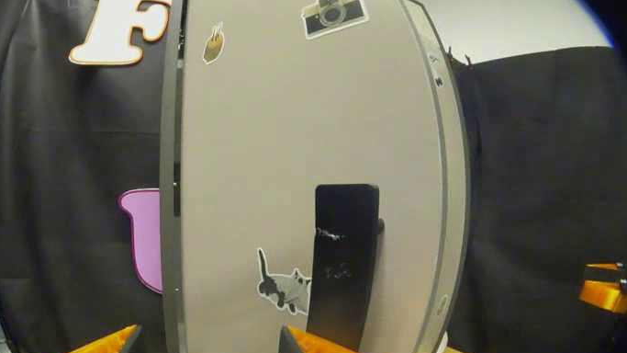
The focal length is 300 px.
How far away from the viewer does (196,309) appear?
24.7cm

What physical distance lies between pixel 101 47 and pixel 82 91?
0.13 m

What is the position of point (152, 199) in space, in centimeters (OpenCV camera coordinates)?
(-33.4, 5.1, 54.6)

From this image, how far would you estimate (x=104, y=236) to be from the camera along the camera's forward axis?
1.607 feet

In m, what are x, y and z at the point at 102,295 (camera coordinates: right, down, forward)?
(-0.448, 0.301, 0.471)

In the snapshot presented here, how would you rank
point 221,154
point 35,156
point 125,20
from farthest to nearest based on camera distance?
1. point 125,20
2. point 35,156
3. point 221,154

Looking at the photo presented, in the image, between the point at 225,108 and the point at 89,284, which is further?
the point at 89,284

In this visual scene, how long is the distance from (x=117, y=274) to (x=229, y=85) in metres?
0.55

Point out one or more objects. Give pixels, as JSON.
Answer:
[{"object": "cat sticker", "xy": [284, 288]}]

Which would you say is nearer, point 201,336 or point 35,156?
point 201,336

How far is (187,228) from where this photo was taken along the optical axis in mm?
262

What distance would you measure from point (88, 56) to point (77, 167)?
0.30m

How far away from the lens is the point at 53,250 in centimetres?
41.6

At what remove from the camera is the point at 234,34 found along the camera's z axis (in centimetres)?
23.5

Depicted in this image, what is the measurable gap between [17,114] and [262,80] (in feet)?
1.95

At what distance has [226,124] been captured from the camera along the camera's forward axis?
0.771 ft

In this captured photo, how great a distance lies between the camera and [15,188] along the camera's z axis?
0.36 metres

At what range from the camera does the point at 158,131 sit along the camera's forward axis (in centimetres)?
56.1
